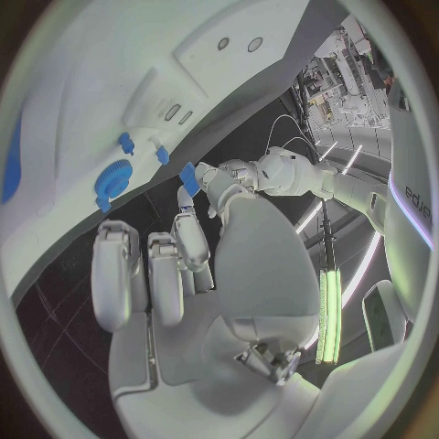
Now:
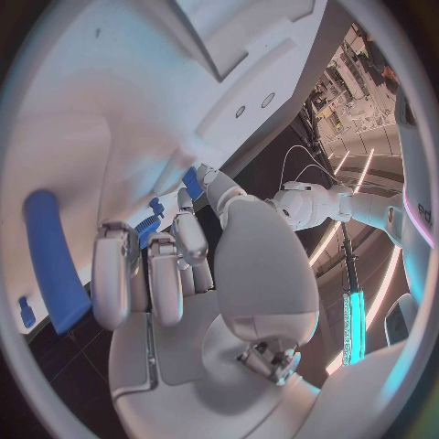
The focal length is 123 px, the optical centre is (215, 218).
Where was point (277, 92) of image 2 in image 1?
[265, 40]
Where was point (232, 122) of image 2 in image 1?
[214, 54]
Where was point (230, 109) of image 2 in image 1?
[211, 36]
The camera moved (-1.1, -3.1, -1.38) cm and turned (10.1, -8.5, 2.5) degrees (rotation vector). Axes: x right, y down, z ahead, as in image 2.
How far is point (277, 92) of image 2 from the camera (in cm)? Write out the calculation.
Same point in image 1: (265, 40)
Lens distortion: too large to triangulate
Depth by eye: about 11.3 cm
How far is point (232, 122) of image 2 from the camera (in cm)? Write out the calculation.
Same point in image 1: (214, 54)
Lens distortion: too large to triangulate
Depth by eye: about 11.0 cm
